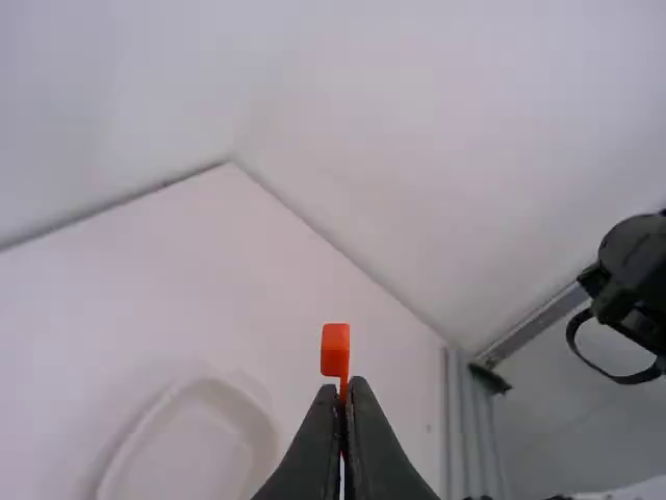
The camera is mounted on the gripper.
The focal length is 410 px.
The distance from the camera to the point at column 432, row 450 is 0.68 metres.
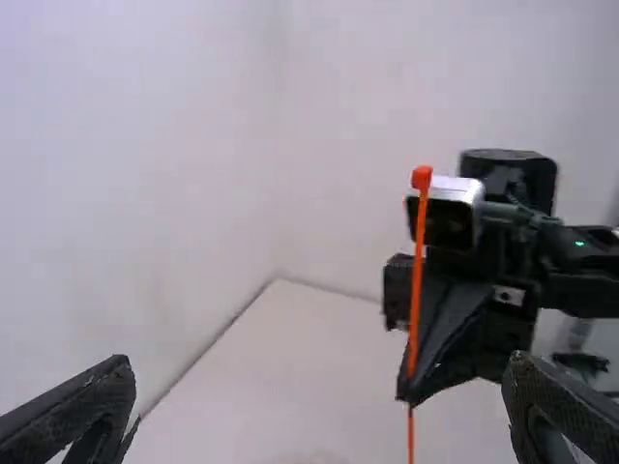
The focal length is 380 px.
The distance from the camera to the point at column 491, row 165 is 0.28 metres.
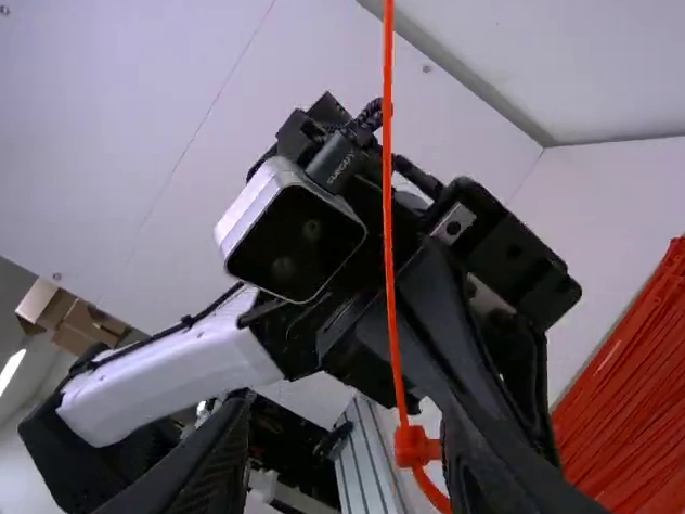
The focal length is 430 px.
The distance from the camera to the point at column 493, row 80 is 0.82 metres.
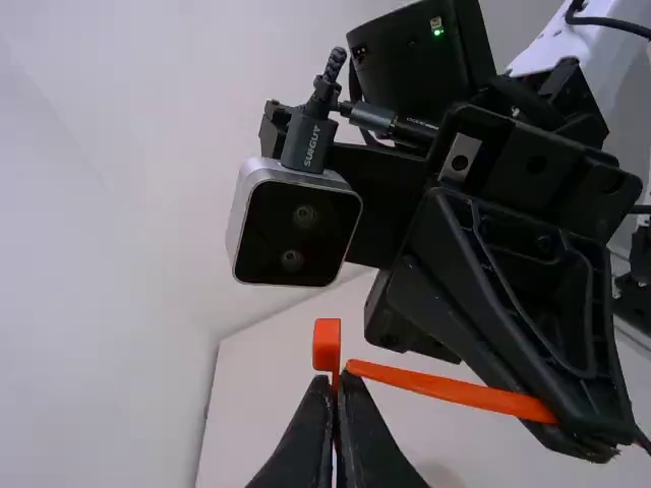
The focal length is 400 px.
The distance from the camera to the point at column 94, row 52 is 0.74 metres.
